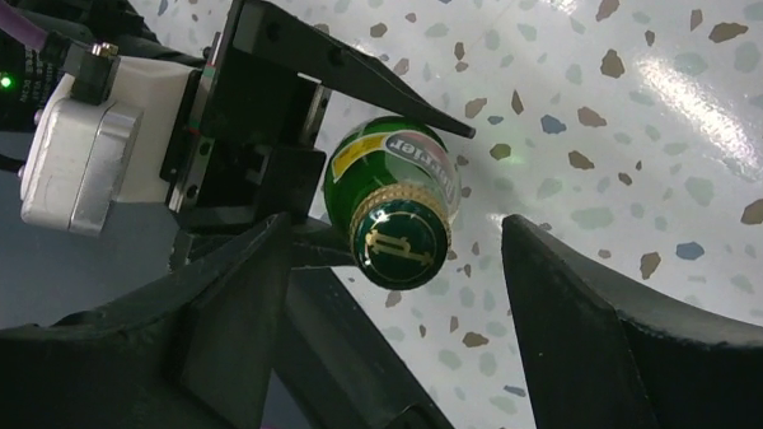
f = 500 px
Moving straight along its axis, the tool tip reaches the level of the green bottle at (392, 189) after 7 millimetres.
